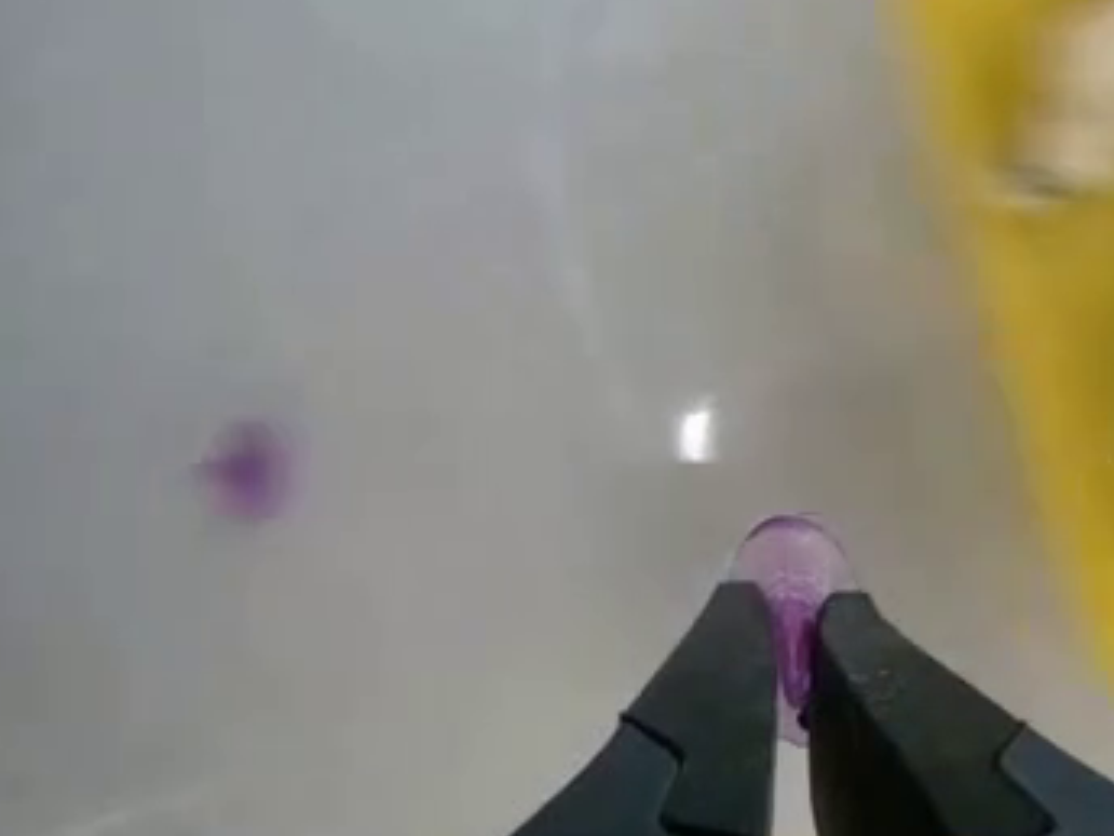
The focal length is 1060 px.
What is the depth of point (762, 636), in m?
0.093
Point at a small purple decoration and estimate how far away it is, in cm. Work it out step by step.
Location: (247, 464)
Opposite edges: (244, 422), (244, 520)
Size in pixels = 520 − 422 = 98 px
Real size ≈ 2.3 cm
Depth = focal length × real size / size in pixels = 1060 × 2.3 / 98 = 24.9 cm
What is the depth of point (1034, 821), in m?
0.063
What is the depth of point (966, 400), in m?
0.222
